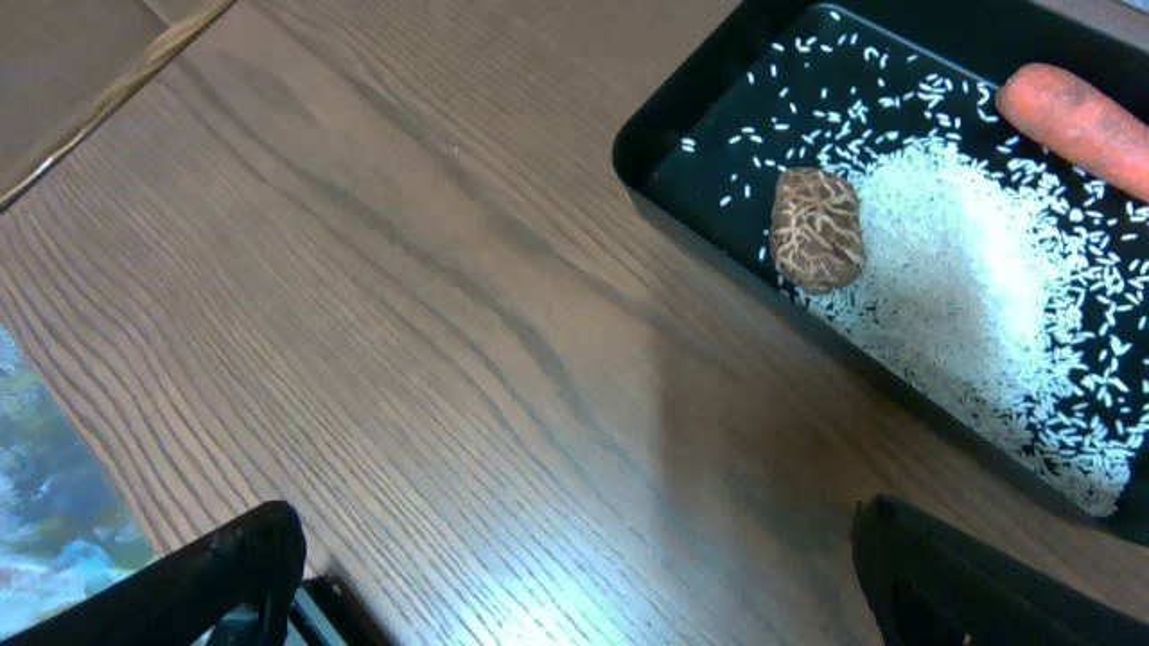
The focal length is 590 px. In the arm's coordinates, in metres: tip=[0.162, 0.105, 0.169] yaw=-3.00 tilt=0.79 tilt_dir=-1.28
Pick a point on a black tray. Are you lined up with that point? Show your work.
Black tray: pixel (979, 36)
Going straight down, the gripper lands at: (633, 522)
Offset right in the image ≈ 0.177 m
Offset up in the image ≈ 0.229 m
Image right, in the arm's axes = (cos(yaw), sin(yaw)) = (cos(-3.00), sin(-3.00)) = (-0.990, -0.141)
Image up, in the arm's axes = (-sin(yaw), cos(yaw)) = (0.141, -0.990)
Move = offset right × image right + offset up × image up = 0.177 × (-0.990, -0.141) + 0.229 × (0.141, -0.990) = (-0.143, -0.252) m
Target = tip + move = (0.162, 0.105) + (-0.143, -0.252) = (0.019, -0.147) m
Distance to move = √((-0.143)² + (-0.252)²) = 0.290 m
Lined up (within 0.02 m)? 0.290 ≥ 0.02, so no
